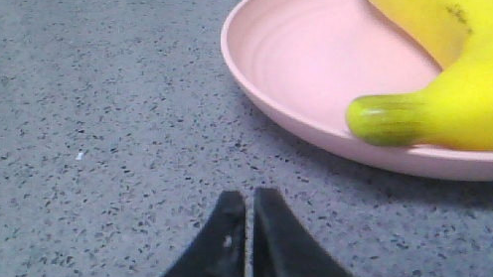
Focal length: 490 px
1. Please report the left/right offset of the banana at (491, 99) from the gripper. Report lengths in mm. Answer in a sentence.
The left-right offset of the banana at (491, 99) with respect to the end effector is 88 mm to the right.
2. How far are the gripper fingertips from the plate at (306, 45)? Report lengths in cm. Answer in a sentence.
From the end effector fingertips to the plate at (306, 45) it is 18.6 cm.
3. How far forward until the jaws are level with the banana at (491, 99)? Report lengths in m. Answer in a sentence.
Moving straight along its axis, the tool tip reaches the level of the banana at (491, 99) after 0.066 m.
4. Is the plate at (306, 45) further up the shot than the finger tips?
Yes.
